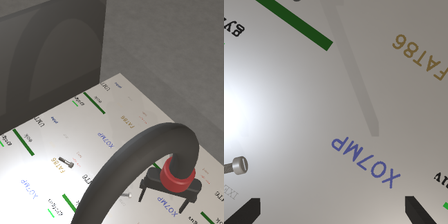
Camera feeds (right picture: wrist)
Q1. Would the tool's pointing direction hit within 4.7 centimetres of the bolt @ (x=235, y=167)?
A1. No.

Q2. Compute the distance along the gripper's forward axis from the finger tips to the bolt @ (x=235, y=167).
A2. 0.028 metres.

